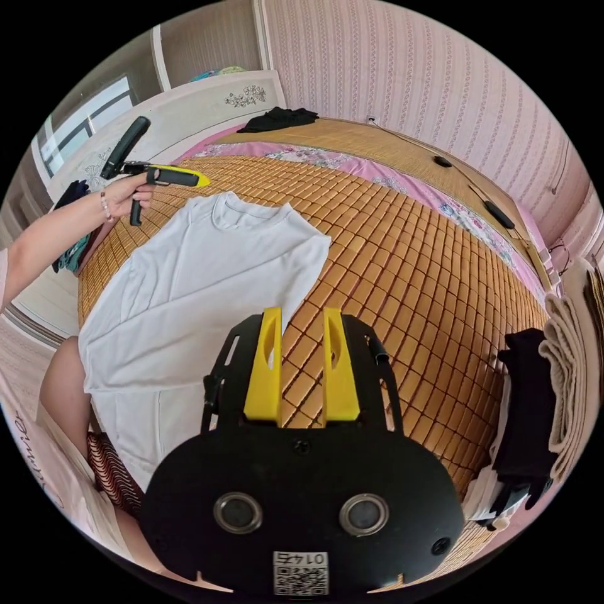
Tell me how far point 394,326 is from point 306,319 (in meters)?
0.127

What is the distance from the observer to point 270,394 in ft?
0.213

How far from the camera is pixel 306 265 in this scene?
269mm

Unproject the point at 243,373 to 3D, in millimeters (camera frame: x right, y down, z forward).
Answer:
(-27, 29, 72)

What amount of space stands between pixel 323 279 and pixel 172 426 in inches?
12.43

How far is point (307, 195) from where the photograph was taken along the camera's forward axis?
362 mm

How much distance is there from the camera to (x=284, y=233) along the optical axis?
30.5cm

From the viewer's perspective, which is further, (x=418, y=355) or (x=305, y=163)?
(x=305, y=163)

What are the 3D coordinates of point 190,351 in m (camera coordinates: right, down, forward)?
(-0.168, 0.063, 0.226)

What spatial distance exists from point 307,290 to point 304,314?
0.116 feet

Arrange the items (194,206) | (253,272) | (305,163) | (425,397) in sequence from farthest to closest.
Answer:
(305,163) → (194,206) → (253,272) → (425,397)

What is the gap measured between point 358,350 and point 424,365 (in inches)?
7.69

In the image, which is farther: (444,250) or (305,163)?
(305,163)

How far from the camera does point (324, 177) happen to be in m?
0.398

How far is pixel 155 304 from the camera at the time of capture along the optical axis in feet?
0.861

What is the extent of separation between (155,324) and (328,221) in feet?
1.219

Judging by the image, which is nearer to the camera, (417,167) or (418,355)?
(418,355)

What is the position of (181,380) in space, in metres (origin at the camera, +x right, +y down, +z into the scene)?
(-0.176, 0.103, 0.207)

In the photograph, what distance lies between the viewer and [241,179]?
433 millimetres

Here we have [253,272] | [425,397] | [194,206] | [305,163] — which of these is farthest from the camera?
[305,163]

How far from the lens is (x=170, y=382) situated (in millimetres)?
205

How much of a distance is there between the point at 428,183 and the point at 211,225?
666mm

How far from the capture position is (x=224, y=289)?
0.267 m
